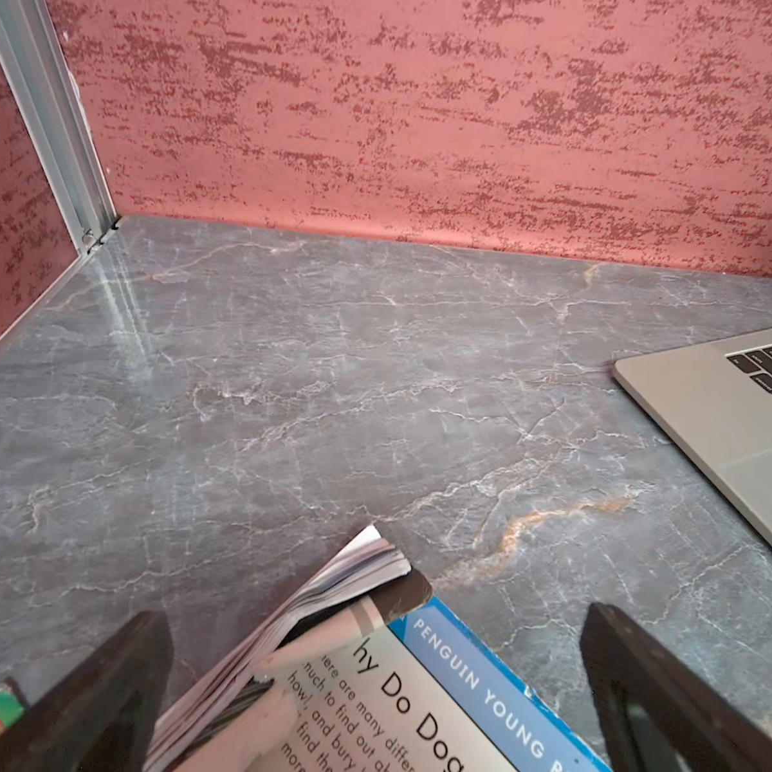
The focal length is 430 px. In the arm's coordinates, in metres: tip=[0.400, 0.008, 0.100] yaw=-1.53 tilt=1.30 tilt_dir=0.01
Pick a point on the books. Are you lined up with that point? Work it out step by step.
Books: at (431, 708)
Where the gripper would land if lowered vertically: (357, 722)
Error right in the picture ≈ 0.026 m
Error up in the picture ≈ 0.004 m
Picture right, in the arm's axes = (cos(yaw), sin(yaw)) = (cos(-1.53), sin(-1.53)) = (0.041, -0.999)
Picture up, in the arm's axes = (-sin(yaw), cos(yaw)) = (0.999, 0.041)
Move = error right × picture right + error up × picture up = 0.026 × (0.041, -0.999) + 0.004 × (0.999, 0.041) = (0.005, -0.026) m
New position = tip + move = (0.400, 0.008) + (0.005, -0.026) = (0.405, -0.018) m
Distance to move = √(0.005² + (-0.026)²) = 0.026 m
Lined up (within 0.02 m)? 0.026 ≥ 0.02, so no
